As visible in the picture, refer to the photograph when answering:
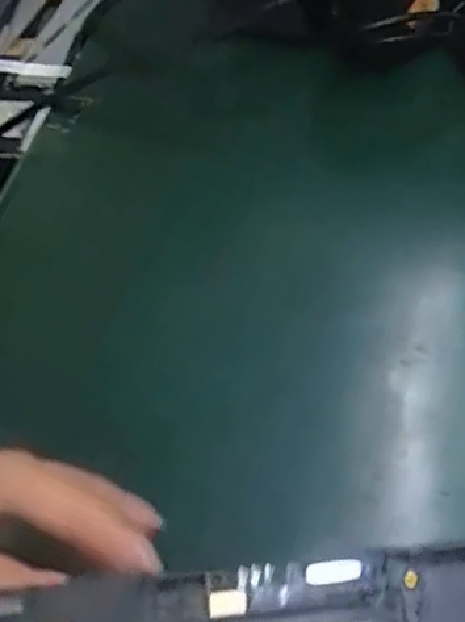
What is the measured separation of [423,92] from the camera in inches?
14.19

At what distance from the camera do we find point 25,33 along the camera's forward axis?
522 millimetres

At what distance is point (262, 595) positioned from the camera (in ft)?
0.570

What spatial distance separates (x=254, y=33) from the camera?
0.386 m

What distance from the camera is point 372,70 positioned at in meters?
0.371

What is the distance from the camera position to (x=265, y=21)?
379 millimetres

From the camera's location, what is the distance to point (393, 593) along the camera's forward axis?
171mm

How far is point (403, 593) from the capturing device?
0.559 ft

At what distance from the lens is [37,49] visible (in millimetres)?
507
